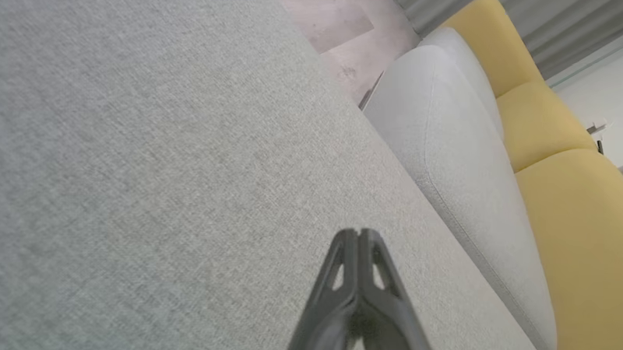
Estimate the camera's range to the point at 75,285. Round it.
Estimated at 0.12 metres.

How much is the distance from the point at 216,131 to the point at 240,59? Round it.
About 0.07 metres apart.

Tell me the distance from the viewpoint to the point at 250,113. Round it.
I'd estimate 0.22 metres.

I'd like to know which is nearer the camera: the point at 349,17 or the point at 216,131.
Looks like the point at 216,131.

